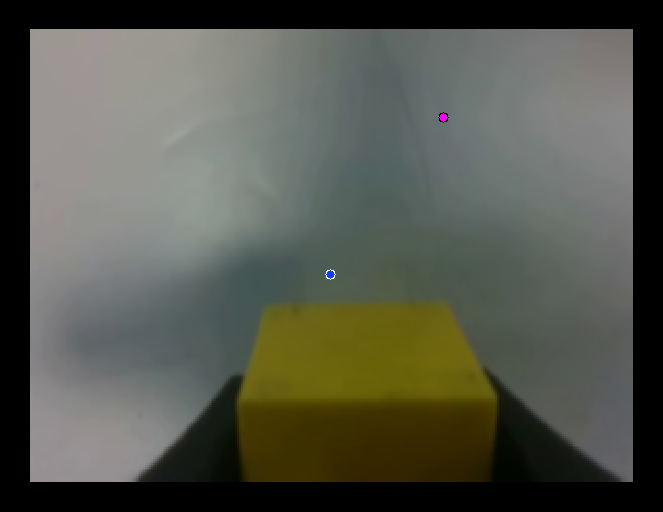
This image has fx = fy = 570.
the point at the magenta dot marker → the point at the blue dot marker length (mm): 53
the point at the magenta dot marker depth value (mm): 156
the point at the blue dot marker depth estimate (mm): 162
